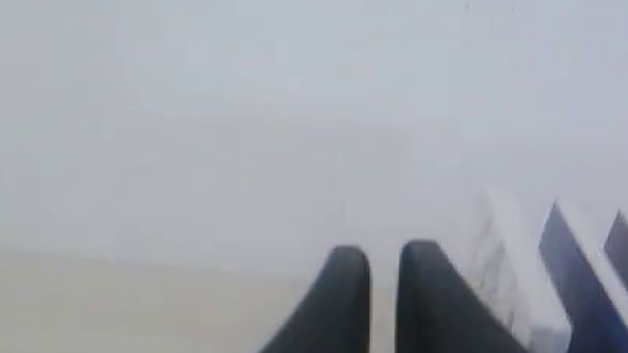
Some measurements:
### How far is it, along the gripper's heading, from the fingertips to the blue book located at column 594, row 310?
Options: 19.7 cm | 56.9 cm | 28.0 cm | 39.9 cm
19.7 cm

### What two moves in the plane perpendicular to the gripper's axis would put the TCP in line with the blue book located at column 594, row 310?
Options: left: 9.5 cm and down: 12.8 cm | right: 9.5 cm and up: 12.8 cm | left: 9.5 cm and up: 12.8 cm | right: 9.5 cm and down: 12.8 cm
right: 9.5 cm and down: 12.8 cm

